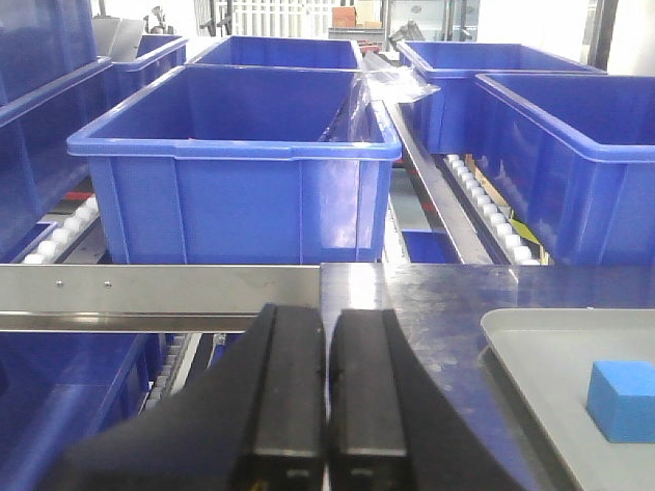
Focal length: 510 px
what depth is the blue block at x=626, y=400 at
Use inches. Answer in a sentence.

From where the picture was taken, the blue block at x=626, y=400 is about 12.1 inches away.

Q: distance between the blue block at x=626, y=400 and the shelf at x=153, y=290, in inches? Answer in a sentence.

The distance of the blue block at x=626, y=400 from the shelf at x=153, y=290 is about 18.9 inches.

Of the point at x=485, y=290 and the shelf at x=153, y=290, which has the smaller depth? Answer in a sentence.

Comparing the point at x=485, y=290 with the shelf at x=153, y=290, the nearer to the camera is the point at x=485, y=290.

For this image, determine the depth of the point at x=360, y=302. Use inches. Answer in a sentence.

The picture puts the point at x=360, y=302 at a depth of 19.5 inches.

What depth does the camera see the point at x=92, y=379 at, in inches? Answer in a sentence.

Measured from the camera, the point at x=92, y=379 is 42.3 inches away.

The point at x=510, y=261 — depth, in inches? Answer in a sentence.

From the lens, the point at x=510, y=261 is about 27.1 inches away.

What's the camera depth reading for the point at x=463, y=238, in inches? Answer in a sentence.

Measured from the camera, the point at x=463, y=238 is 26.2 inches away.

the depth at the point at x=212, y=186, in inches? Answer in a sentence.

Along the camera's viewing axis, the point at x=212, y=186 is 21.9 inches out.

